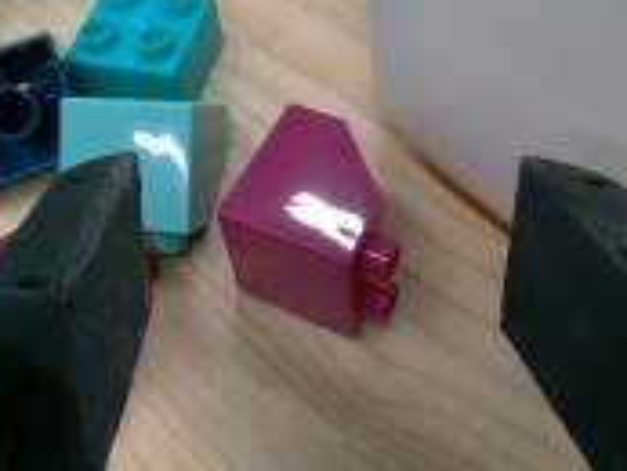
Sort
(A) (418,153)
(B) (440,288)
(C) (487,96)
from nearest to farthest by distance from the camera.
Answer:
(C) (487,96), (B) (440,288), (A) (418,153)

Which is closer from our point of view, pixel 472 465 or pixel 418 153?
pixel 472 465

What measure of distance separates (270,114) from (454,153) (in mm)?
58

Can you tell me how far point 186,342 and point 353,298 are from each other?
4.1cm

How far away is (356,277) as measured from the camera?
0.501 feet

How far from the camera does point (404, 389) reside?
6.46 inches

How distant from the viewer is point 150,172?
0.560 feet

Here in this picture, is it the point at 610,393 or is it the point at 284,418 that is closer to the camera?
the point at 610,393

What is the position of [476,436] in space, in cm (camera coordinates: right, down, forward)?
(3.1, 3.9, 15.8)

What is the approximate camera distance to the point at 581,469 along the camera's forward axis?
15.3 cm

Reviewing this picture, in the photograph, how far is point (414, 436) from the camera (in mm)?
159

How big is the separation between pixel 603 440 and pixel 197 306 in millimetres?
111

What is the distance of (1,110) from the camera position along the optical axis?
0.637ft

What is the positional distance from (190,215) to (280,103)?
2.03 inches

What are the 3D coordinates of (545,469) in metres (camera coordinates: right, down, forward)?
(0.043, 0.044, 0.154)

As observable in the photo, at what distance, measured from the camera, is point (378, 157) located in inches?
7.75

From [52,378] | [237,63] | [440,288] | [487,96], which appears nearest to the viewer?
[52,378]

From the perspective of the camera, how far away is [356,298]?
0.158 metres

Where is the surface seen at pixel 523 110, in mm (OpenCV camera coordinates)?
(37, -22, 140)

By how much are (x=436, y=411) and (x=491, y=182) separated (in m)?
0.048

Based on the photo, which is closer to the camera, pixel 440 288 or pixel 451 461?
pixel 451 461

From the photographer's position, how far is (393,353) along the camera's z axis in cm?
16.8

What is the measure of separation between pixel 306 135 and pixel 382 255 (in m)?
0.030
